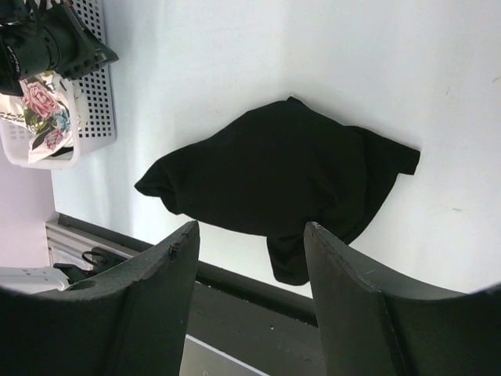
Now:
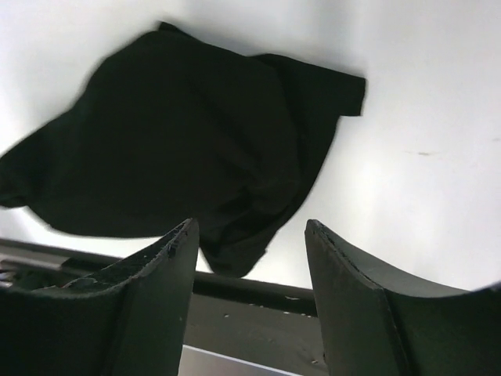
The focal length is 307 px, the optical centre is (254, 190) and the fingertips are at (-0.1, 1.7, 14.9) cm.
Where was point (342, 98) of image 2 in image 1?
[402, 161]
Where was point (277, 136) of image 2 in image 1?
[355, 177]
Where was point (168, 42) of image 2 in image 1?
[294, 108]
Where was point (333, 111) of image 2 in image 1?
[395, 169]
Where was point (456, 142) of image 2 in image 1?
[481, 205]
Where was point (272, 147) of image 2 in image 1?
[350, 183]
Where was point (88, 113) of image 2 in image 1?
[228, 142]
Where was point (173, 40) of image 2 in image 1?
[297, 108]
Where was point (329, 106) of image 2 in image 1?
[393, 165]
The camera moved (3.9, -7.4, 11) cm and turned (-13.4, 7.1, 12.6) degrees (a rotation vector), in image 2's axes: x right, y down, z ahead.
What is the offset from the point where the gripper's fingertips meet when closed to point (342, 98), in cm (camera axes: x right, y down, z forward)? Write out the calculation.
Same point in image 1: (402, 161)
Lens distortion: small
Without the rotation = (402, 161) rotated by (13.4, -7.1, -12.6) degrees = (347, 61)
Shift in y = 61 − 98 = -37 px
Pixels from centre = 61 − 190 = -129 px
Depth = (focal length × move down − pixels from centre × move ahead) ÷ shift = (307 × (-7.4) − (-129) × 11) ÷ (-37) = (-2271.8 − (-1419)) ÷ (-37) = -852.8 ÷ (-37) = 23.0 cm
Right of the camera = (x − centre x) × depth ÷ focal length = (342 − 254) × 23.0 ÷ 307 = 6.6 cm
Down from the camera = (y − centre y) × depth ÷ focal length = (98 − 190) × 23.0 ÷ 307 = -6.9 cm
From the fingertips = (right, down, depth) − fingertips = (6.6, -6.9, 23.0) − (-0.1, 1.7, 14.9) = (6.7, -8.6, 8.1) cm
Between the fingers? no
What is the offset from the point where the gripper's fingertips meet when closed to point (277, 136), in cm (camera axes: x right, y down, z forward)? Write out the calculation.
Same point in image 1: (355, 177)
Lens distortion: small
Without the rotation = (355, 177) rotated by (13.4, -7.1, -12.6) degrees = (305, 87)
Shift in y = 87 − 136 = -49 px
Pixels from centre = 87 − 190 = -103 px
Depth = (focal length × move down − pixels from centre × move ahead) ÷ shift = (307 × (-7.4) − (-103) × 11) ÷ (-49) = (-2271.8 − (-1133)) ÷ (-49) = -1138.8 ÷ (-49) = 23.2 cm
Right of the camera = (x − centre x) × depth ÷ focal length = (277 − 254) × 23.2 ÷ 307 = 1.7 cm
Down from the camera = (y − centre y) × depth ÷ focal length = (136 − 190) × 23.2 ÷ 307 = -4.1 cm
From the fingertips = (right, down, depth) − fingertips = (1.7, -4.1, 23.2) − (-0.1, 1.7, 14.9) = (1.8, -5.8, 8.3) cm
Between the fingers? no
